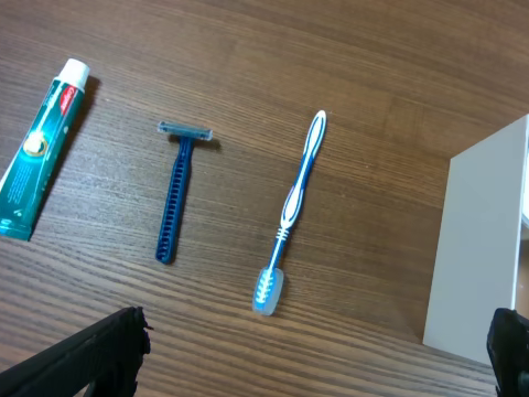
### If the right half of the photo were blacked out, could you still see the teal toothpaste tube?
yes

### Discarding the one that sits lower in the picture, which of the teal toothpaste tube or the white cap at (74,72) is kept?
the white cap

